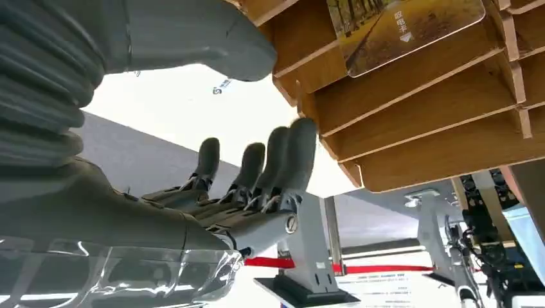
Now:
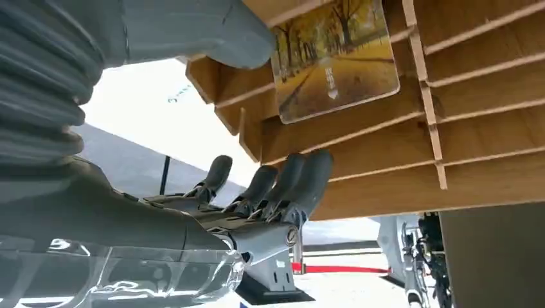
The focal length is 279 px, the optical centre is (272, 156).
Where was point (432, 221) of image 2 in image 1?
[477, 211]
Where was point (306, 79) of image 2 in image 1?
[373, 28]
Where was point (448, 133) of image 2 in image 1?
[528, 72]
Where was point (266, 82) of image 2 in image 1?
[328, 41]
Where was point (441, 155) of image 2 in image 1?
[525, 97]
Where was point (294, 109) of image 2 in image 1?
[363, 61]
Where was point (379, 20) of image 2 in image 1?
out of view
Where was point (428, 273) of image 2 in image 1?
[478, 268]
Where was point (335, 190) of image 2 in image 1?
[400, 155]
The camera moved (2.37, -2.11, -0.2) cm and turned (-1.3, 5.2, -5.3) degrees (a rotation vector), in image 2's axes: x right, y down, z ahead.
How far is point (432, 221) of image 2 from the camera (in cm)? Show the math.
In image 1: (477, 211)
Lens distortion: small
With the camera's turn undone = (477, 211) rotated by (1.3, -5.2, 5.3) degrees = (434, 218)
Parallax in y = 218 - 221 = -3 px, too small to triangulate
Depth ≈ 199.3 cm
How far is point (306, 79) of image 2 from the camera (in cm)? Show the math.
In image 1: (373, 28)
Lens distortion: small
With the camera's turn undone = (373, 28) rotated by (1.3, -5.2, 5.3) degrees = (357, 33)
Parallax in x = 357 - 306 = 51 px
Pixels from centre = 357 - 272 = 85 px
Depth = (focal length * move right - pixels from centre * move ahead) / parallax = (279 * 2.37 - 85 * (-0.2)) / 51 = (661.23 - (-17)) / 51 = 678.23 / 51 = 13.3 cm
